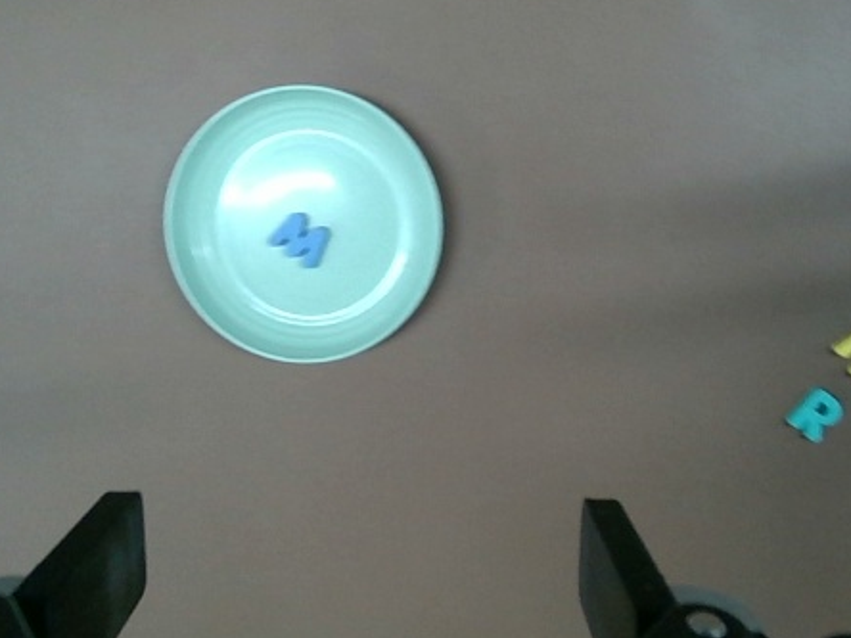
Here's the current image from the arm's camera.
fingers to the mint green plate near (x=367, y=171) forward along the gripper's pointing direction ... 388 mm
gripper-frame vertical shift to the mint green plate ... 90 mm up
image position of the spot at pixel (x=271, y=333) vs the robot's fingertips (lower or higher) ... higher
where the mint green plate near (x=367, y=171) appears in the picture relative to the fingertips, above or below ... above
